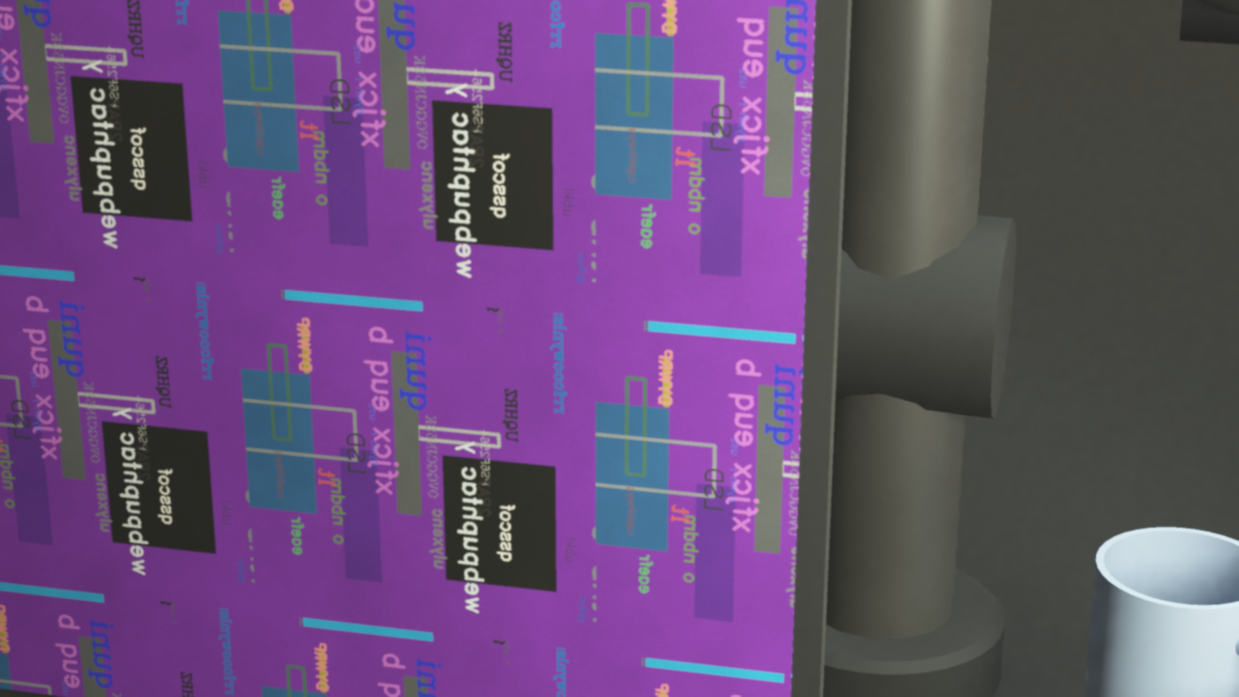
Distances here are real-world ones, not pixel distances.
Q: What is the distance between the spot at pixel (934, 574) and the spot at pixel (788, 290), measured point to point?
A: Around 13.8 in.
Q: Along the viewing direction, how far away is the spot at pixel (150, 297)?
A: Roughly 27.9 in from the viewpoint.
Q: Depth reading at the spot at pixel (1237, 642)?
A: It's roughly 35.3 in from the lens.
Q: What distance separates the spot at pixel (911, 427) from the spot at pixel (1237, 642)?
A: The distance is about 6.1 in.
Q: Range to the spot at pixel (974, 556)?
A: Approximately 44.6 in.
